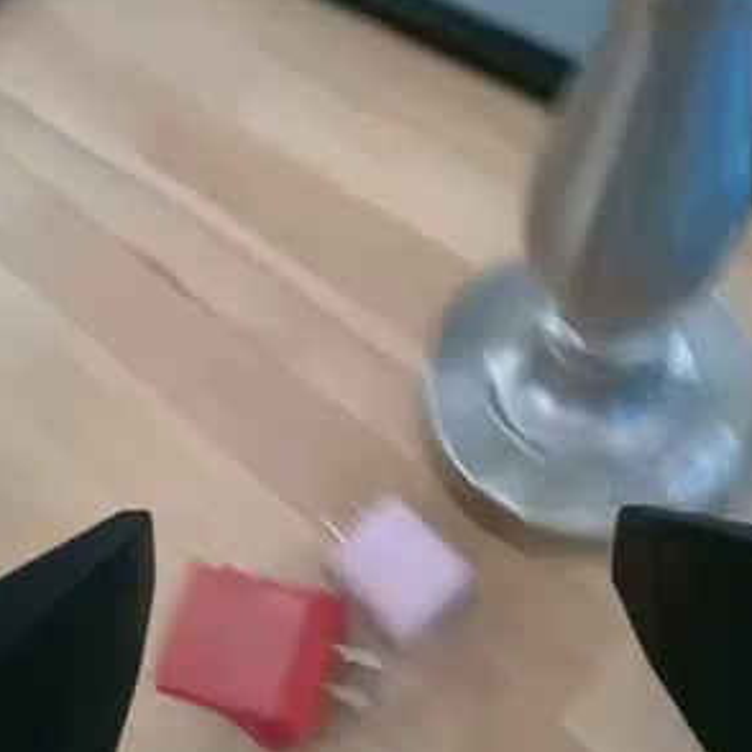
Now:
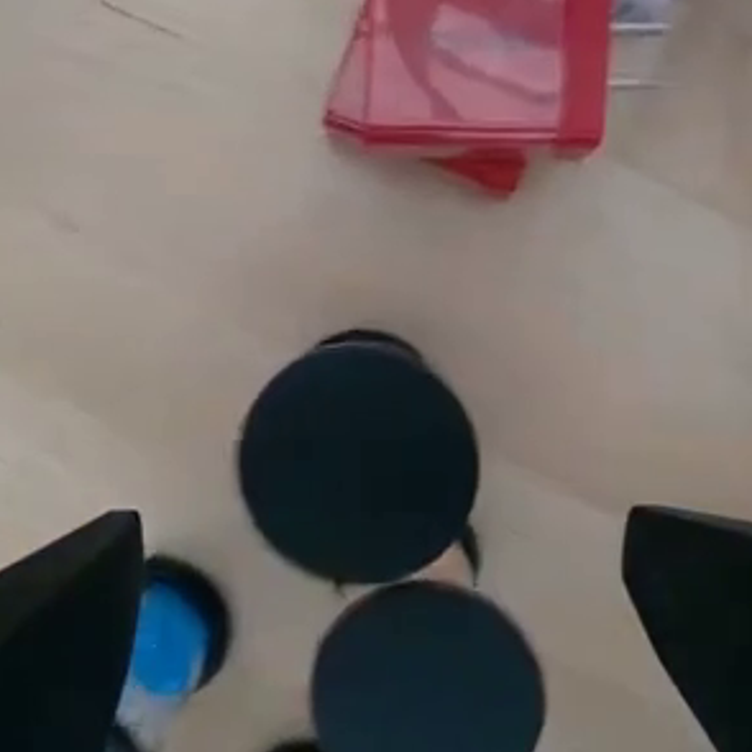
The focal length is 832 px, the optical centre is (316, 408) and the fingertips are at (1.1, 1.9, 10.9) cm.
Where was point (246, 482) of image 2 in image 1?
out of view
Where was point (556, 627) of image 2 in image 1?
out of view
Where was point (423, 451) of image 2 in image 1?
out of view
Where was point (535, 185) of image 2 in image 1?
[313, 751]
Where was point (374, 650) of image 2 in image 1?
out of view
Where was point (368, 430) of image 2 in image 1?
out of view
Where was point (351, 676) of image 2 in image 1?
out of view
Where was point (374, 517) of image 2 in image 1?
out of view
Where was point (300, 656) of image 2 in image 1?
out of view
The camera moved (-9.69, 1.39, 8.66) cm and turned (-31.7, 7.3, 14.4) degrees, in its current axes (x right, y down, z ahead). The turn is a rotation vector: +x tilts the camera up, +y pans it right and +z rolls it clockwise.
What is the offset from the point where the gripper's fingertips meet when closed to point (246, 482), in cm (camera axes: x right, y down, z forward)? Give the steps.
Match in image 1: out of view, so can't triangulate
Depth ~ 15.8 cm
Right of the camera = (x - centre x) * depth / focal length = (246 - 316) * 15.8 / 832 = -1.3 cm
Down from the camera = (y - centre y) * depth / focal length = (482 - 408) * 15.8 / 832 = 1.4 cm
Offset = (right, down, depth) - fingertips = (-1.3, 1.4, 15.8) - (1.1, 1.9, 10.9) = (-2.4, -0.5, 4.9) cm
Would the fingertips close on that exact spot? no
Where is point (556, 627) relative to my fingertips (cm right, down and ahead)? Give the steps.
Match in image 1: out of view, so can't triangulate
Depth ~ 25.9 cm
Right of the camera = (x - centre x) * depth / focal length = (556 - 316) * 25.9 / 832 = 7.5 cm
Down from the camera = (y - centre y) * depth / focal length = (627 - 408) * 25.9 / 832 = 6.8 cm
Offset = (right, down, depth) - fingertips = (7.5, 6.8, 25.9) - (1.1, 1.9, 10.9) = (6.4, 4.9, 15.0) cm
Would the fingertips close on that exact spot? no
